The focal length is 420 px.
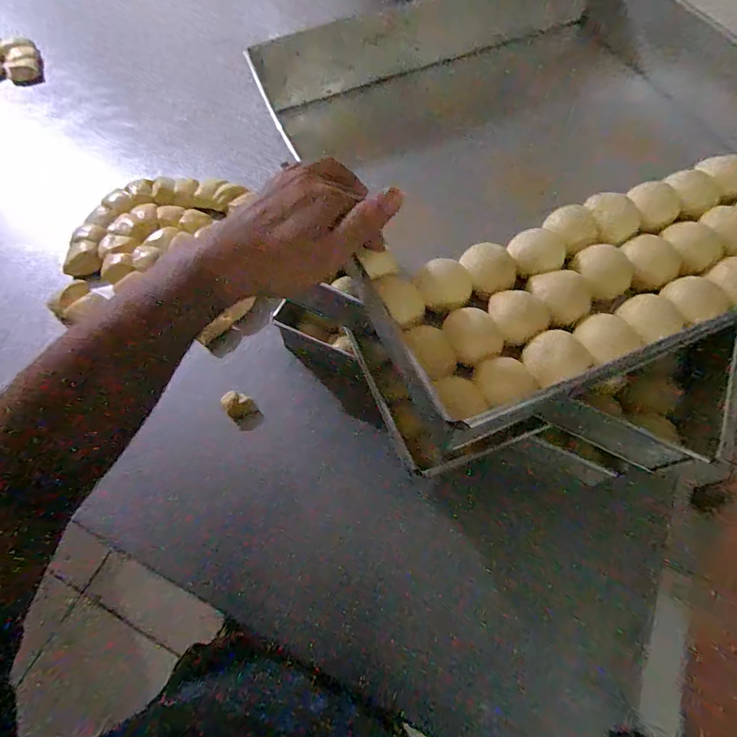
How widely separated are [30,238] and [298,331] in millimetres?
1095

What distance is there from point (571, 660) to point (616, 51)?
601 mm

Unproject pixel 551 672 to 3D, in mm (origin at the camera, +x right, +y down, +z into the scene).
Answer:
(122, 203, 279)

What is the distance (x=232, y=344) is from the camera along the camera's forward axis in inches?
21.54

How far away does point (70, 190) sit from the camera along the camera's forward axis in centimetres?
115.7

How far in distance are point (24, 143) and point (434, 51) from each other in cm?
106.7

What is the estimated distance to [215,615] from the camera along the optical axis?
386 millimetres

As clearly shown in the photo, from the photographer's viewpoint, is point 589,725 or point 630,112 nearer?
point 589,725

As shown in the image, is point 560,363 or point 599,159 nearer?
point 560,363

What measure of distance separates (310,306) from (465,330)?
262 mm

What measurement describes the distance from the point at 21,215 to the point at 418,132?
3.794 feet

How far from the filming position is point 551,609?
295 millimetres

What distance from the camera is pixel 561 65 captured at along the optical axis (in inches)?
18.78

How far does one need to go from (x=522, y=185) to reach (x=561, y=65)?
0.436 ft

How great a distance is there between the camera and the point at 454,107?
0.494 metres

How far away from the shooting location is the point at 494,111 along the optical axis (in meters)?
0.493

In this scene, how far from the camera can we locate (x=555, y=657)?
281 mm

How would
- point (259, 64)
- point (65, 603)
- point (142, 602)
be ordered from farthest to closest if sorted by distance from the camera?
1. point (259, 64)
2. point (142, 602)
3. point (65, 603)

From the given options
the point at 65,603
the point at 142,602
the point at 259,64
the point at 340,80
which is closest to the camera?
the point at 65,603

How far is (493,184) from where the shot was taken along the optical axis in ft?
1.676

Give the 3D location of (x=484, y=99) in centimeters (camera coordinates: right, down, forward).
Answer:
(13.6, -31.6, 49.0)

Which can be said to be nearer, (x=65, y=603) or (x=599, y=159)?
(x=65, y=603)

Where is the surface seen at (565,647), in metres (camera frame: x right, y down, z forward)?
(0.132, 0.188, 0.280)
